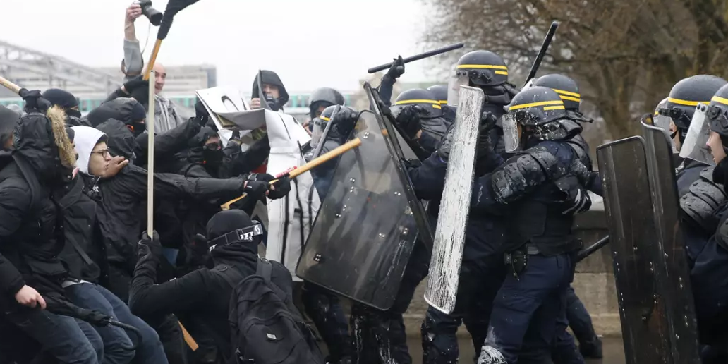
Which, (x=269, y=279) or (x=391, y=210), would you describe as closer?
(x=269, y=279)

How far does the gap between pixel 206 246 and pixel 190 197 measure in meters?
0.39

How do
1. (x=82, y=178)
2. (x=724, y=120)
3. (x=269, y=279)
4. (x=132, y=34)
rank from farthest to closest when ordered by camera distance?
(x=132, y=34)
(x=82, y=178)
(x=269, y=279)
(x=724, y=120)

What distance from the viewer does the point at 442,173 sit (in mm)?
5034

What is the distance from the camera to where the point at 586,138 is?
23165 mm

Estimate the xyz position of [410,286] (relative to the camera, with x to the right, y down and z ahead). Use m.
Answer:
(0.25, 0.57, 5.75)

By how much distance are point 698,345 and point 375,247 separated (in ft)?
9.46

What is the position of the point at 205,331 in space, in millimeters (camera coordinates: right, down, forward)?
(-804, 762, 5379)

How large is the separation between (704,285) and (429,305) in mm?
2132

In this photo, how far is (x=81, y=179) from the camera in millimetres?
5153

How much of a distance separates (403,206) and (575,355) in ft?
3.86

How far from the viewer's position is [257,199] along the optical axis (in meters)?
5.86

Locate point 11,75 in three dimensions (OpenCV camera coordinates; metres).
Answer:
(-12.04, -3.65, 36.29)

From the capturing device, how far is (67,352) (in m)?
4.56

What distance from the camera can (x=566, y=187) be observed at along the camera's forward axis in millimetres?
4657

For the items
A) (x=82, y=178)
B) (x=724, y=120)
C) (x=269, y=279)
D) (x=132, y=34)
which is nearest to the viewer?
(x=724, y=120)

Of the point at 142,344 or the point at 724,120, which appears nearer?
the point at 724,120

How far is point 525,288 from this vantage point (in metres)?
4.67

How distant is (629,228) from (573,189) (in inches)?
57.2

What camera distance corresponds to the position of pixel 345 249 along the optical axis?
5.69 m

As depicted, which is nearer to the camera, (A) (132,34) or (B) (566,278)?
(B) (566,278)

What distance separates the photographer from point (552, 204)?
4.74 metres

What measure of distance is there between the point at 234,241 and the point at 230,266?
12cm
